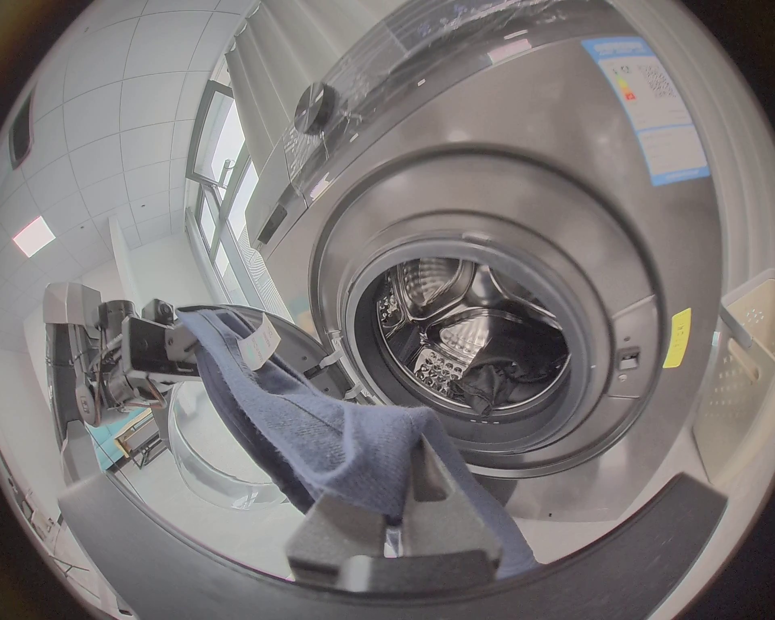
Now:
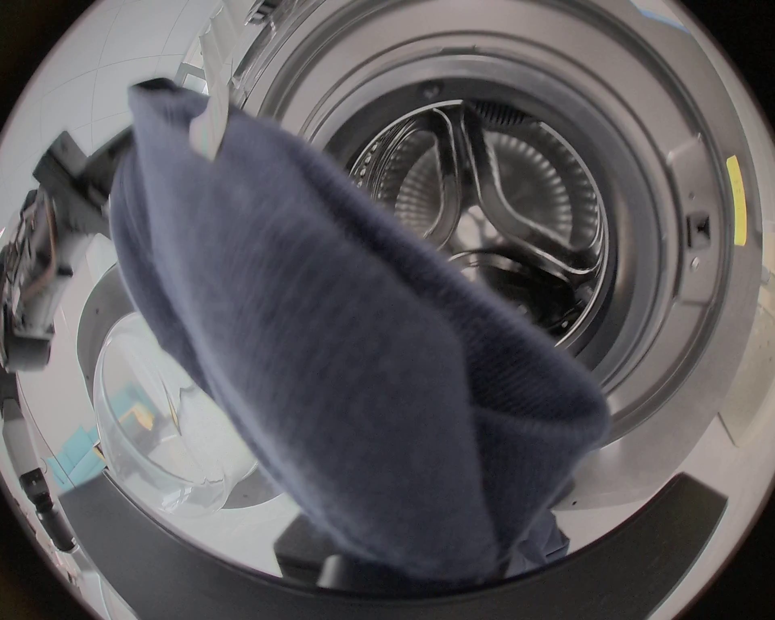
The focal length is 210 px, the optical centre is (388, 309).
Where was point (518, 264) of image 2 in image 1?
[520, 318]
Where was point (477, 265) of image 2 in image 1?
[488, 316]
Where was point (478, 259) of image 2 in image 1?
[488, 312]
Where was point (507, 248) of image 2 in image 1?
[513, 305]
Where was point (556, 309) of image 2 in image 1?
[544, 364]
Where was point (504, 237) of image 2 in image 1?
[511, 297]
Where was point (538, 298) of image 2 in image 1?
[530, 355]
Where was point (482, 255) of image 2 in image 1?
[492, 310]
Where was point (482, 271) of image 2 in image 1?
[491, 320]
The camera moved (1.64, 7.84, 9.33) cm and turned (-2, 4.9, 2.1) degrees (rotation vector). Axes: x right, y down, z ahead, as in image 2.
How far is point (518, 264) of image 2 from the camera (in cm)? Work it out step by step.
Match in image 1: (520, 318)
Lens distortion: too large to triangulate
Estimated depth ≈ 35.9 cm
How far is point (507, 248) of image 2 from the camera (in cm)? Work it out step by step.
Match in image 1: (513, 305)
Lens distortion: too large to triangulate
Estimated depth ≈ 35.7 cm
